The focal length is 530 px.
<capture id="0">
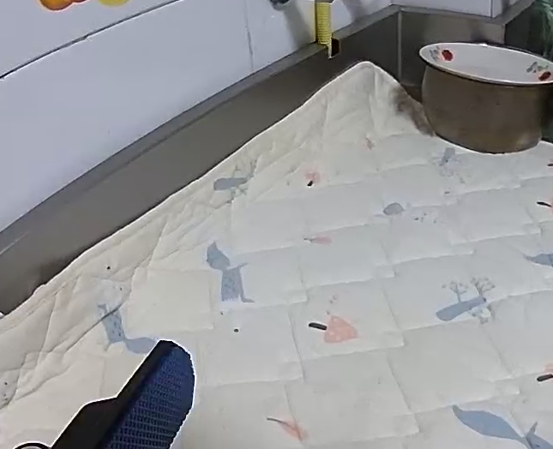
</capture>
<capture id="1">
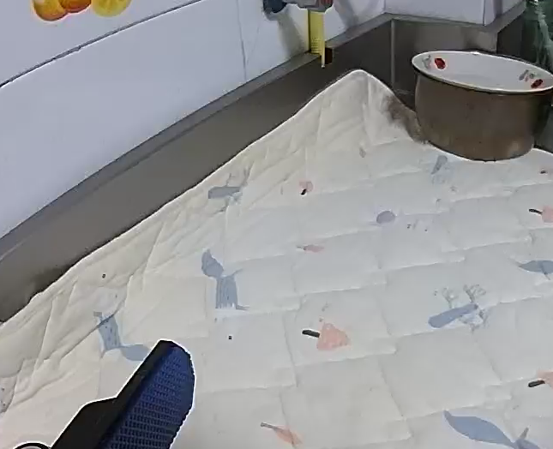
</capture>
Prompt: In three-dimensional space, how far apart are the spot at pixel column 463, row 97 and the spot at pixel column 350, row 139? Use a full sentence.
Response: The spot at pixel column 463, row 97 and the spot at pixel column 350, row 139 sit about 15.9 centimeters from each other.

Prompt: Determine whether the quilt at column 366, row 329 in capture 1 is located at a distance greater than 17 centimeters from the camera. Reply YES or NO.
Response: YES

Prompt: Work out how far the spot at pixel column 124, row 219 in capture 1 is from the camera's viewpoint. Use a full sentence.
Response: The spot at pixel column 124, row 219 in capture 1 sits 46.4 centimeters from the camera.

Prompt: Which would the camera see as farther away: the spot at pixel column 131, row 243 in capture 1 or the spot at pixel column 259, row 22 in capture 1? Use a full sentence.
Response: Checking the spot at pixel column 131, row 243 in capture 1 against the spot at pixel column 259, row 22 in capture 1, the farther from the camera turns out to be the spot at pixel column 259, row 22 in capture 1.

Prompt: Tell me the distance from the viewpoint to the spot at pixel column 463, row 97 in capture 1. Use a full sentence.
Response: Looking through the camera, the spot at pixel column 463, row 97 in capture 1 is about 56.1 centimeters away.

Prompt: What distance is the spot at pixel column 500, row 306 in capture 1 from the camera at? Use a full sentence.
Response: The depth of the spot at pixel column 500, row 306 in capture 1 is 41.1 centimeters.

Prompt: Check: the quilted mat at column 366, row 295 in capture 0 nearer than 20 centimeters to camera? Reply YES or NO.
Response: NO

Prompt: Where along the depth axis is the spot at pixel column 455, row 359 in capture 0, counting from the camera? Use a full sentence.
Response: From where the picture was taken, the spot at pixel column 455, row 359 in capture 0 is about 36.9 centimeters away.

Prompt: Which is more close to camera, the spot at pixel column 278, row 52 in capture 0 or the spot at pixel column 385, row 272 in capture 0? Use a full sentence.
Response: Depth-wise, of the spot at pixel column 278, row 52 in capture 0 and the spot at pixel column 385, row 272 in capture 0, the nearer is the spot at pixel column 385, row 272 in capture 0.

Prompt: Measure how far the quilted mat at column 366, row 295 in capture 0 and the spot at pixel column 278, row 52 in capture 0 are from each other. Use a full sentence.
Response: distance from the quilted mat at column 366, row 295 in capture 0 to the spot at pixel column 278, row 52 in capture 0 is roughly 31.4 centimeters

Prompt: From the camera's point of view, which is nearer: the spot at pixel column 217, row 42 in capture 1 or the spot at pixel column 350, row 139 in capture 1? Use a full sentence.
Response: Measured from the camera, the closer of the spot at pixel column 217, row 42 in capture 1 and the spot at pixel column 350, row 139 in capture 1 is the spot at pixel column 217, row 42 in capture 1.

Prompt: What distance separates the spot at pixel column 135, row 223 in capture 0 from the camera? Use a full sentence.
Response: Relative to the camera, the spot at pixel column 135, row 223 in capture 0 sits at a depth of 46.2 centimeters.

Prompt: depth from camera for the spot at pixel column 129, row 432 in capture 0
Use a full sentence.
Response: From the look of it, the spot at pixel column 129, row 432 in capture 0 is 9.2 centimeters from the camera.

